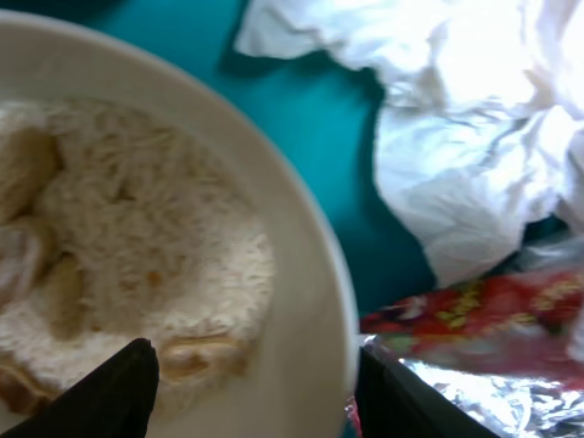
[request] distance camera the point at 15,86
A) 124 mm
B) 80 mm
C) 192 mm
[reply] B
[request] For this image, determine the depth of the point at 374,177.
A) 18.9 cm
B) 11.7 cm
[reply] B
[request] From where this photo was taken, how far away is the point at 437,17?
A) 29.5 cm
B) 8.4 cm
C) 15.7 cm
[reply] B
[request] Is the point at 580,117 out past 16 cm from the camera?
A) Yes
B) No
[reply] B
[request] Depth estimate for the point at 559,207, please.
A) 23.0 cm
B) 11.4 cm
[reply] B
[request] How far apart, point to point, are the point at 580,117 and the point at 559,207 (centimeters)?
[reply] 3.0 cm
